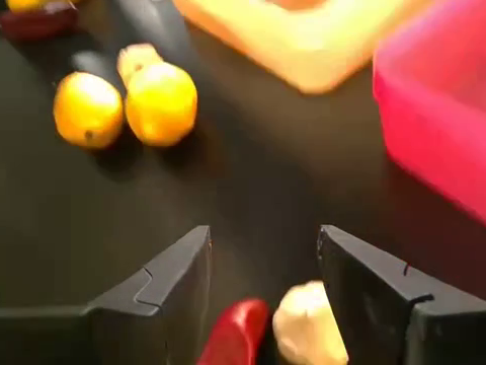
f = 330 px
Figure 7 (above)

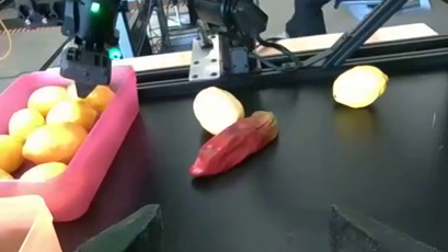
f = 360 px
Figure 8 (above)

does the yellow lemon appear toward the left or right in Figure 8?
left
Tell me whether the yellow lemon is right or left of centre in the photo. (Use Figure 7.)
left
